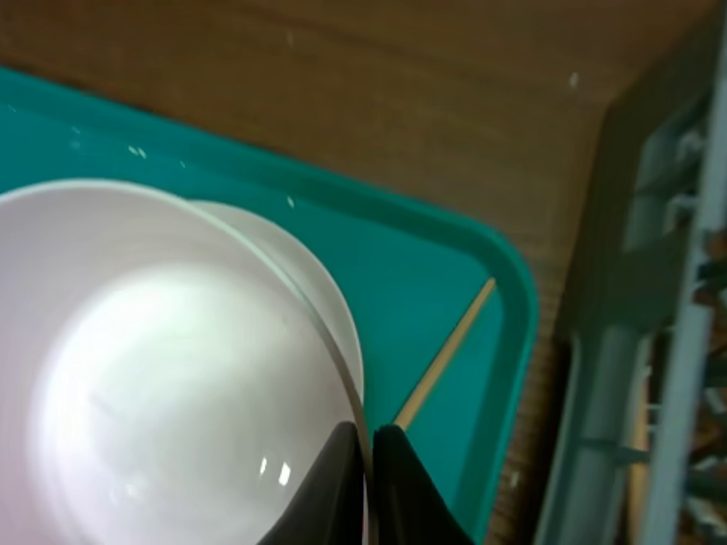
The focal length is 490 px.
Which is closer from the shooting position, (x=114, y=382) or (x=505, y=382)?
(x=114, y=382)

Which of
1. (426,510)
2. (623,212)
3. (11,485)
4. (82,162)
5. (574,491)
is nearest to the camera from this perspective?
(426,510)

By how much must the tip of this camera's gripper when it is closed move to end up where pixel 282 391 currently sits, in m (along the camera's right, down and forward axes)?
(-0.022, -0.004, 0.033)

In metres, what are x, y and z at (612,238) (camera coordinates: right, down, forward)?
(0.124, -0.017, 0.243)

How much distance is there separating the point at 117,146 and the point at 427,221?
188mm

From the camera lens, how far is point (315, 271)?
24.8 centimetres

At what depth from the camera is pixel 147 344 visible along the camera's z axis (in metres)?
0.131

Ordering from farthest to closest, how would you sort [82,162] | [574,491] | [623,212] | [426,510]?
[82,162]
[623,212]
[574,491]
[426,510]

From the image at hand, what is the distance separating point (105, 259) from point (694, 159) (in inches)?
8.68

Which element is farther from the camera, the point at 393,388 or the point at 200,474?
the point at 393,388

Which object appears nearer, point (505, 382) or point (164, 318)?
point (164, 318)

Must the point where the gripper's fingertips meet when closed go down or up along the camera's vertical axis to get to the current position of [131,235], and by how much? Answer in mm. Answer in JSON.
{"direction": "up", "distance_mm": 44}

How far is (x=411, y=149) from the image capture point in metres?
0.293

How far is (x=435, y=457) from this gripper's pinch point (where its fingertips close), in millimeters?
166

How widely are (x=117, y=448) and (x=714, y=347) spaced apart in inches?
10.89

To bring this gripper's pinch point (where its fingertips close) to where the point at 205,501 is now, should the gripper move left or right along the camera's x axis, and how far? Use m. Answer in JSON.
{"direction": "left", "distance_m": 0.043}

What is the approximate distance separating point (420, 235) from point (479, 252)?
0.110ft

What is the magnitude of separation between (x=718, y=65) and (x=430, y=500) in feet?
0.714

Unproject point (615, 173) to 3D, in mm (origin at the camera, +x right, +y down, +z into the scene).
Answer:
(136, -54, 263)

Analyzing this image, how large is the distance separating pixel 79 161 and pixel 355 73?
0.173 metres

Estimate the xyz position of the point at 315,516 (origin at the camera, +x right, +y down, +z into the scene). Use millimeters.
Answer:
(-6, 30, 60)

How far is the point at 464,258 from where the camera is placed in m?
0.273

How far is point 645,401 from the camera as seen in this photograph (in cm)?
18.5

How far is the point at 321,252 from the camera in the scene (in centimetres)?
27.4

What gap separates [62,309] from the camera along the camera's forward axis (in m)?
0.126

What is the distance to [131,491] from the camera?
0.430ft

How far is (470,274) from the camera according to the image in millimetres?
270
